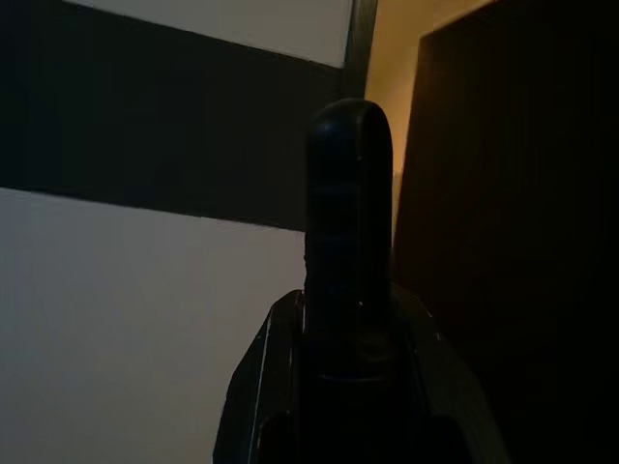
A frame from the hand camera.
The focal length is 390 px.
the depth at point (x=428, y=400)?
63 millimetres.
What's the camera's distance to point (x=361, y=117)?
70 millimetres.
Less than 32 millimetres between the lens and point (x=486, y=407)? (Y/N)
N.
